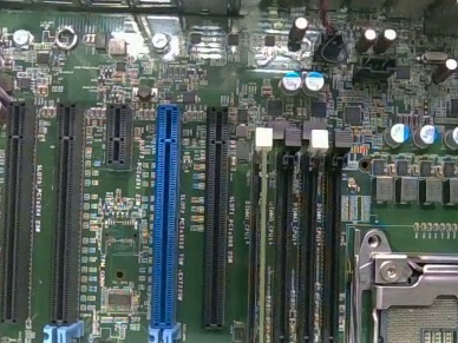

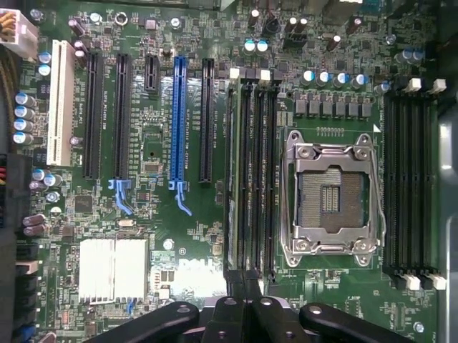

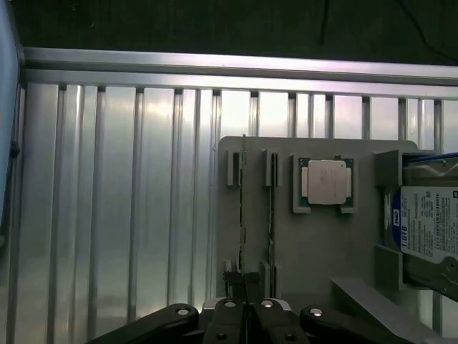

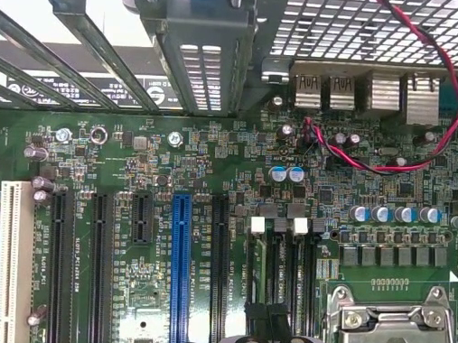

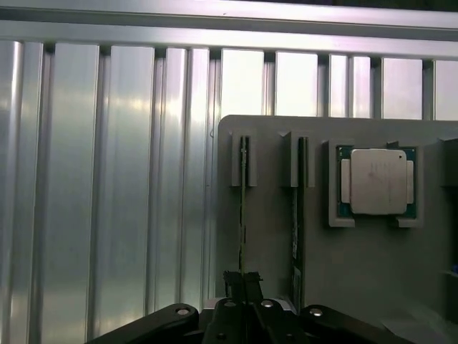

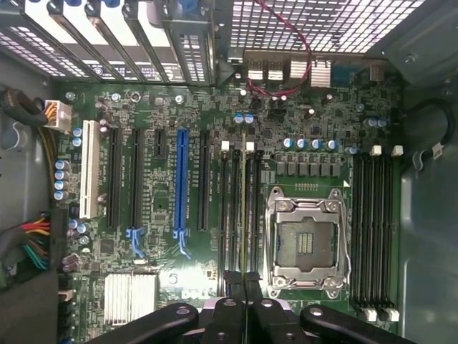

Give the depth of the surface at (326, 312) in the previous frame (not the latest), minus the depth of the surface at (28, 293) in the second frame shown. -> -9.5cm.
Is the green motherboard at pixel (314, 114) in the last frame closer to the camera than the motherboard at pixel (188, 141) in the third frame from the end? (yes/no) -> No.
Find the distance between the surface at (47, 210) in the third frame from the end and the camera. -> About 19.3cm.
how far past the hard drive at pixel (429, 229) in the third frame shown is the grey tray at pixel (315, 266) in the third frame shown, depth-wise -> About 6.2cm.
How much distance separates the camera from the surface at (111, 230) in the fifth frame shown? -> About 19.8cm.
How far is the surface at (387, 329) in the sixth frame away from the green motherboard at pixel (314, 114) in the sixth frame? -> About 21.7cm.
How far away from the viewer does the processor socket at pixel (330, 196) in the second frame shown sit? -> About 21.6cm.
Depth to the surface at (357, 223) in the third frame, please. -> About 28.6cm.
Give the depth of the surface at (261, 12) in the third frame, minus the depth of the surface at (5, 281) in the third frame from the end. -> 101.1cm.
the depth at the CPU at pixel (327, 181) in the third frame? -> About 27.3cm.
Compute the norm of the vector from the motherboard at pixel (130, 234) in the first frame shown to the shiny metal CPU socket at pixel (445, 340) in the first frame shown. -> About 14.1cm.
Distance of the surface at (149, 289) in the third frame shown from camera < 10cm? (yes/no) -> No.
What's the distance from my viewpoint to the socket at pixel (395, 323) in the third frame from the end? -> About 18.6cm.
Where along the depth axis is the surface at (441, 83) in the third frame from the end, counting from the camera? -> About 17.7cm.
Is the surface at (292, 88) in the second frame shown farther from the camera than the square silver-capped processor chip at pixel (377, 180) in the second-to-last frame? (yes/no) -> Yes.
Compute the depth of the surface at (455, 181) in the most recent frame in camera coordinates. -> About 21.1cm.
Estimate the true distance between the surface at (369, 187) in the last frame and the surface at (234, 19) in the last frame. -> About 18.9cm.
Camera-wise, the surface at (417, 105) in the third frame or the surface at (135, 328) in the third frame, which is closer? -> The surface at (135, 328) in the third frame.
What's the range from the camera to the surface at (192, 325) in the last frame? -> About 8.7cm.
